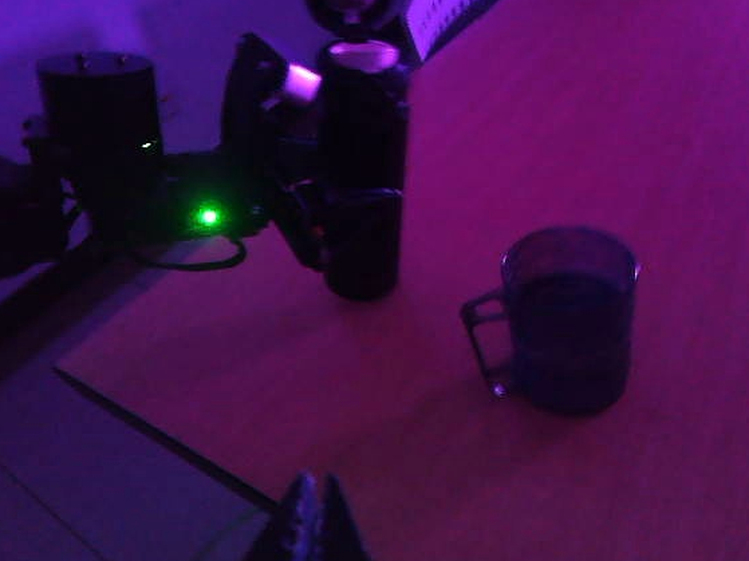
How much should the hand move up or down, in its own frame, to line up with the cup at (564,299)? You'd move 131 mm down.
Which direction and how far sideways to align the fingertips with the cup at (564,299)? Looks like 120 mm right.
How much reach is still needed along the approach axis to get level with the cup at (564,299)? The cup at (564,299) is 232 mm ahead.
